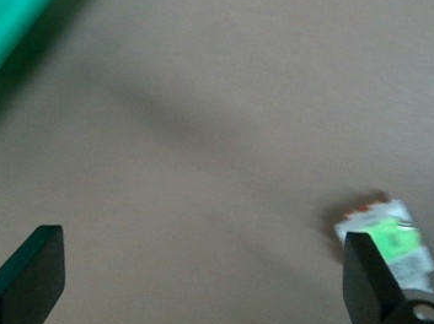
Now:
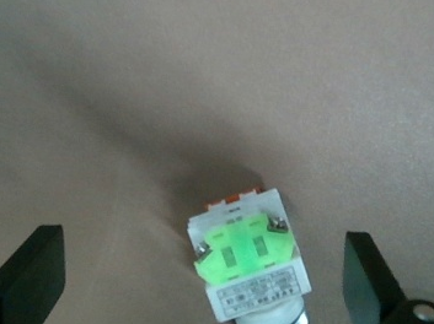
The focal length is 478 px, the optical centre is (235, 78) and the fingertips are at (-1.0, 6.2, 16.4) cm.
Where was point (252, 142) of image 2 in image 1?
[374, 169]
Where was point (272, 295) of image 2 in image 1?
[408, 274]
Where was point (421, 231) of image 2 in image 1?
out of view
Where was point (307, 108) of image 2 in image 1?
[411, 139]
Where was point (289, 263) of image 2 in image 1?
[416, 250]
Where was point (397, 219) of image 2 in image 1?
out of view
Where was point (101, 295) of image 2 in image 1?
[274, 285]
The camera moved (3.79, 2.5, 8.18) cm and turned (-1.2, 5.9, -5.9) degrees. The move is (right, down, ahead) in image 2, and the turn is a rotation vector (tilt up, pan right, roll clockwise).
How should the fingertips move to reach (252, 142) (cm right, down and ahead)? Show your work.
In image 1: (374, 169)
Lens distortion: small
Without the rotation = (374, 169) rotated by (1.2, -5.9, 5.9) degrees = (312, 168)
Parallax in x = 312 - 252 = 60 px
Pixels from centre = 312 - 235 = 77 px
Depth = (focal length * move right - pixels from centre * move ahead) / parallax = (478 * 3.79 - 77 * 8.18) / 60 = (1811.62 - 629.86) / 60 = 1181.76 / 60 = 19.7 cm
Right of the camera = (x - centre x) * depth / focal length = (252 - 235) * 19.7 / 478 = 0.7 cm
Down from the camera = (y - centre y) * depth / focal length = (142 - 78) * 19.7 / 478 = 2.6 cm
Offset = (right, down, depth) - fingertips = (0.7, 2.6, 19.7) - (-1.0, 6.2, 16.4) = (1.7, -3.6, 3.3) cm
Would closing now pinch that exact spot? no
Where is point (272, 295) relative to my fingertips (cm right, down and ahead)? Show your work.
In image 1: (408, 274)
Lens distortion: small
Without the rotation = (408, 274) rotated by (1.2, -5.9, 5.9) degrees = (334, 271)
Parallax in x = 334 - 272 = 62 px
Pixels from centre = 334 - 235 = 99 px
Depth = (focal length * move right - pixels from centre * move ahead) / parallax = (478 * 3.79 - 99 * 8.18) / 62 = (1811.62 - 809.82) / 62 = 1001.8 / 62 = 16.2 cm
Right of the camera = (x - centre x) * depth / focal length = (272 - 235) * 16.2 / 478 = 1.3 cm
Down from the camera = (y - centre y) * depth / focal length = (295 - 78) * 16.2 / 478 = 7.4 cm
Offset = (right, down, depth) - fingertips = (1.3, 7.4, 16.2) - (-1.0, 6.2, 16.4) = (2.3, 1.2, -0.2) cm
Would closing now pinch that exact spot? maybe
